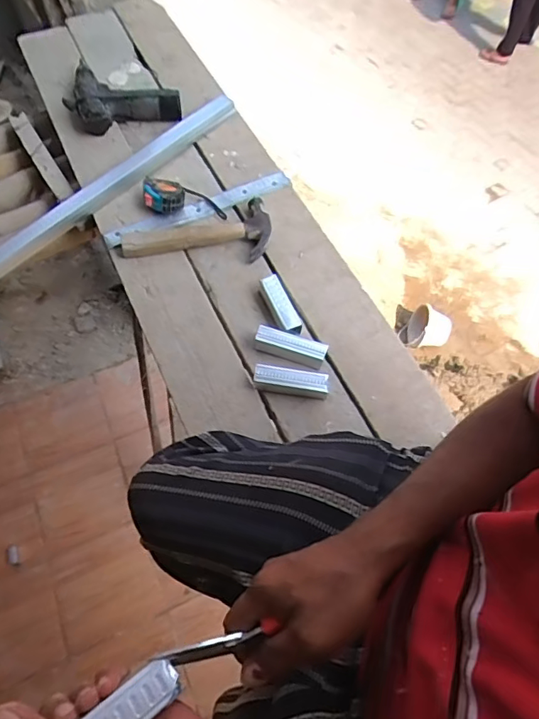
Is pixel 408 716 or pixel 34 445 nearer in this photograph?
pixel 408 716

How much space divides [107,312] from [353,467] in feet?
7.204

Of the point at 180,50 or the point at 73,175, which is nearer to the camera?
the point at 73,175

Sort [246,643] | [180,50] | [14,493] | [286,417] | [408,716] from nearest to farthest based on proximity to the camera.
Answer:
[408,716] → [246,643] → [286,417] → [180,50] → [14,493]

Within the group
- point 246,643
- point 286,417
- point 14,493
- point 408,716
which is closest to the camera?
point 408,716

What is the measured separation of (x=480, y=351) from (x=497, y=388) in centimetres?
25.3

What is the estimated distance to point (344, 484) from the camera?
0.504m

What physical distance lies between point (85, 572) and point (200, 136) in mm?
1760

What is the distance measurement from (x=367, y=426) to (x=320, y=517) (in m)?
0.211

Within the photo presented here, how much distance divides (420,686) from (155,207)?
76.1cm

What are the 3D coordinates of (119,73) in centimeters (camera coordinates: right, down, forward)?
(-32.6, -61.9, 104.8)

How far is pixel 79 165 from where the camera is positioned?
0.938 m

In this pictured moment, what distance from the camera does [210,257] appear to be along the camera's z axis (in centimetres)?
82.0

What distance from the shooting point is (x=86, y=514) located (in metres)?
2.077

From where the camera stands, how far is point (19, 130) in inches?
39.92

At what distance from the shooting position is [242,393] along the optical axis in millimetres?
703

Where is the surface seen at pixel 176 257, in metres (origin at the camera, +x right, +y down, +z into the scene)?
(-0.158, -0.171, 0.816)

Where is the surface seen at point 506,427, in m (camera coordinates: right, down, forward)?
(0.196, 0.056, 0.401)

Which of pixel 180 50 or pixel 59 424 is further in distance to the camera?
pixel 59 424

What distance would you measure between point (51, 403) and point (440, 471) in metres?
2.264

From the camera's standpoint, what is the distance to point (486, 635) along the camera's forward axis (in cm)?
30.9

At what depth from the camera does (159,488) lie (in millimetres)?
564

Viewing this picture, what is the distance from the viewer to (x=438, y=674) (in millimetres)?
313
